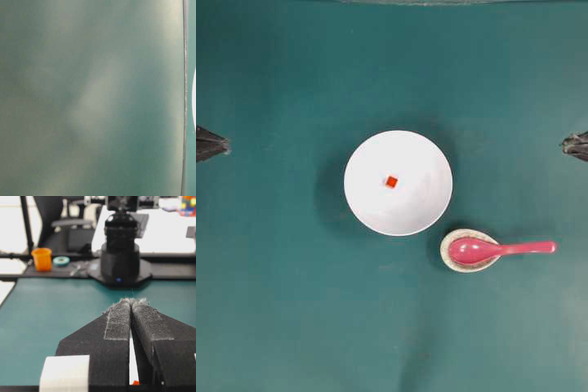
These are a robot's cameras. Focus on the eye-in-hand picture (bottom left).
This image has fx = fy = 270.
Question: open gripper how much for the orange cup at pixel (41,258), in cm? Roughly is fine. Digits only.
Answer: 6

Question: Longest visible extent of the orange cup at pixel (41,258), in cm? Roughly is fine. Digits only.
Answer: 8

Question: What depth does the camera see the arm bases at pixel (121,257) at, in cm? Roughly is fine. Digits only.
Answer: 74

